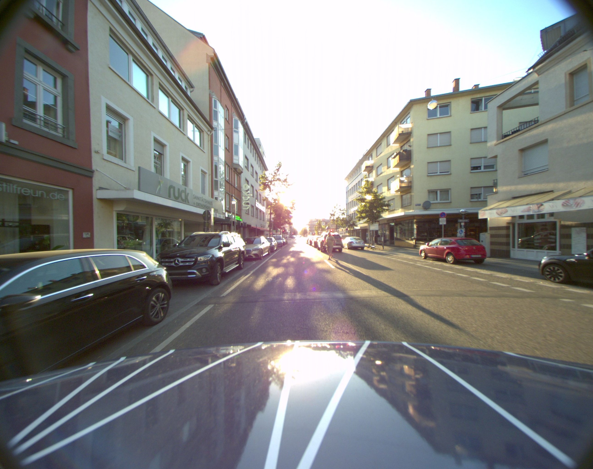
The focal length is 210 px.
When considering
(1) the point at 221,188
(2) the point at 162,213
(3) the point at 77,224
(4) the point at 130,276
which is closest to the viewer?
(4) the point at 130,276

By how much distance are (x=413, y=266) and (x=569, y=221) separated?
7354mm

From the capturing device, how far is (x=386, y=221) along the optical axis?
30.6 metres

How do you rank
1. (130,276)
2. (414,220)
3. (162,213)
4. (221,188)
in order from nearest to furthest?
(130,276)
(162,213)
(221,188)
(414,220)

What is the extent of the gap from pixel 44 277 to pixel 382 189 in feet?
113

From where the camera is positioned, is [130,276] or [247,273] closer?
[130,276]

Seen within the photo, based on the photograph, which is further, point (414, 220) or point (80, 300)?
point (414, 220)

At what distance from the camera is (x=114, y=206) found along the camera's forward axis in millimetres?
7670

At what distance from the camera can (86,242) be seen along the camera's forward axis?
677cm

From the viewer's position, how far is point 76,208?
21.3 feet

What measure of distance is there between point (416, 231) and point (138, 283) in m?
30.4

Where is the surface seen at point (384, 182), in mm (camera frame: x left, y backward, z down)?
(-12990, -31071, -8029)

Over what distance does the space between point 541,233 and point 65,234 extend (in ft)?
70.2

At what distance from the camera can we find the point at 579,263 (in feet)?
20.5

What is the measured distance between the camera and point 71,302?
2523 millimetres

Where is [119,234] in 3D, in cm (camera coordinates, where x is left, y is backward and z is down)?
(693, -809, -8)

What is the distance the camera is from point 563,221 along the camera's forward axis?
33.6 feet

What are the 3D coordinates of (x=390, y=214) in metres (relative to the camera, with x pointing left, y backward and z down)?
(-13.09, -29.35, -3.07)

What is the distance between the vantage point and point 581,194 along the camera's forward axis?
31.3 feet

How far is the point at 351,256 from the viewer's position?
15265 millimetres

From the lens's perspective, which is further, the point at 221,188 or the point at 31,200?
the point at 221,188

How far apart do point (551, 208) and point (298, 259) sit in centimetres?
1266

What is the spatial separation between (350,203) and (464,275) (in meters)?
44.0
